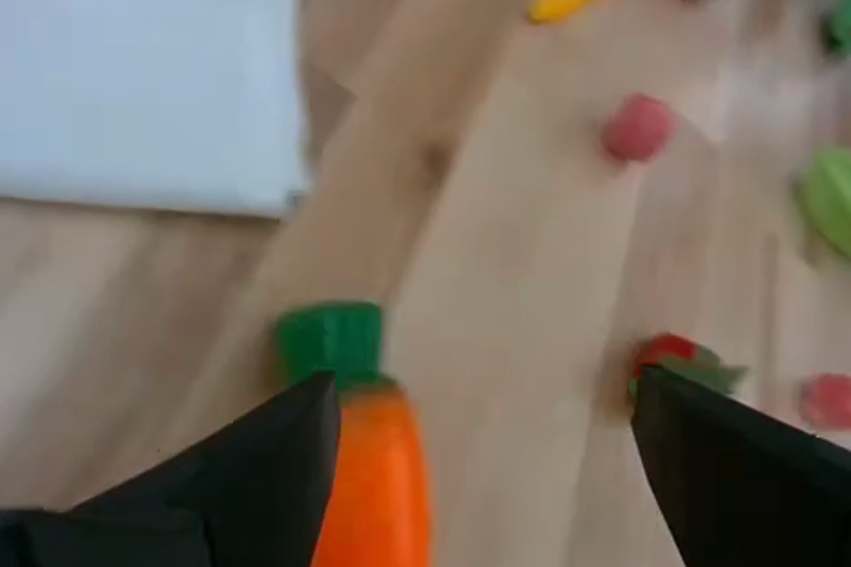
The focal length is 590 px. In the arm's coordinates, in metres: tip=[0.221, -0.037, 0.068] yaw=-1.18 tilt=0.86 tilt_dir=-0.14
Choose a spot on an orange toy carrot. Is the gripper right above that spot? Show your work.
Orange toy carrot: at (372, 558)
Going straight down, the gripper lands at: (367, 427)
Gap right in the image ≈ 0.006 m
Gap up in the image ≈ -0.032 m
Image right, in the arm's axes = (cos(yaw), sin(yaw)) = (cos(-1.18), sin(-1.18)) = (0.381, -0.925)
Image up, in the arm's axes = (-sin(yaw), cos(yaw)) = (0.925, 0.381)
Move = gap right × image right + gap up × image up = 0.006 × (0.381, -0.925) + (-0.032) × (0.925, 0.381) = (-0.027, -0.018) m
Target = tip + move = (0.221, -0.037) + (-0.027, -0.018) = (0.194, -0.055) m
Length of the move = √((-0.027)² + (-0.018)²) = 0.032 m
Lined up (within 0.02 m)? 0.032 ≥ 0.02, so no
